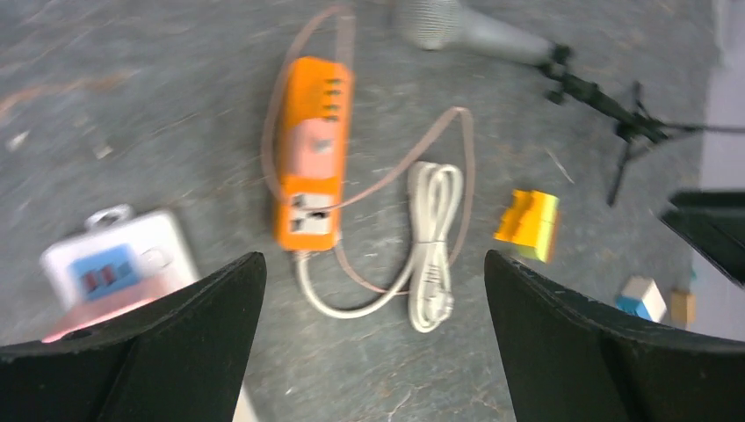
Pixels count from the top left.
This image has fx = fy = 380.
1. In a depth map from this camera where larger values mean farther, would the yellow cube adapter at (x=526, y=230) have a larger value than the orange USB hub?
Yes
2. Pushing the orange USB hub over toward the yellow cube adapter: left or right, camera view?
Right
3. If the gripper traveled in a straight line from the camera to each object, which trip would be shorter, the yellow cube adapter or the orange USB hub?
The orange USB hub
4. If a visual-servo error is the yellow cube adapter's pixel position minus the orange USB hub's, does the x part of that error point left or right?
Right
5. Scanning this photo from bottom to top, which do you reach first, the orange USB hub or the yellow cube adapter?
The yellow cube adapter
